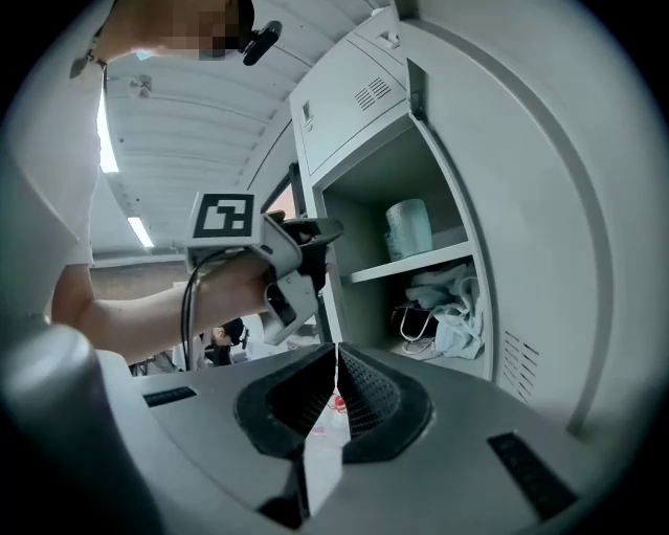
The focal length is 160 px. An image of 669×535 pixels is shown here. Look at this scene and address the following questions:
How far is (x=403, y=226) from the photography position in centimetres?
28.3

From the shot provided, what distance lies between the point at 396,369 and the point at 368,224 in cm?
46.1

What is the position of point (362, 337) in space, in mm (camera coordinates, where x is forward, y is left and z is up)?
(357, -67, -167)

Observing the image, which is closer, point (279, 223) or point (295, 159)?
point (279, 223)

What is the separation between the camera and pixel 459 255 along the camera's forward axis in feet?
0.657

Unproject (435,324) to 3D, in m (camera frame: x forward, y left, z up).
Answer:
(0.332, -0.241, -0.137)

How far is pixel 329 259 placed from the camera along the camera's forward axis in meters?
0.320

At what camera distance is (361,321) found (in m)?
0.367

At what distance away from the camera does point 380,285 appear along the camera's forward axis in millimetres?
475

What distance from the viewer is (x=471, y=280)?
239 mm

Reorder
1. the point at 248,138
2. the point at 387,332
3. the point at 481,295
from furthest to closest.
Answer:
the point at 248,138, the point at 387,332, the point at 481,295

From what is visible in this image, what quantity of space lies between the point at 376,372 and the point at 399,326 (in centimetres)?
39.1

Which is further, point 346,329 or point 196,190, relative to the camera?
point 196,190

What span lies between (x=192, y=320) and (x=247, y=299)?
0.057 metres

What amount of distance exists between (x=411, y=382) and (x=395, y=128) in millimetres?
319

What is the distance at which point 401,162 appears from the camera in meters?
0.297

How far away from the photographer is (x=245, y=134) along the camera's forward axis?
1279 mm

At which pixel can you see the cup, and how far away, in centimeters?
(407,228), 27.9 centimeters
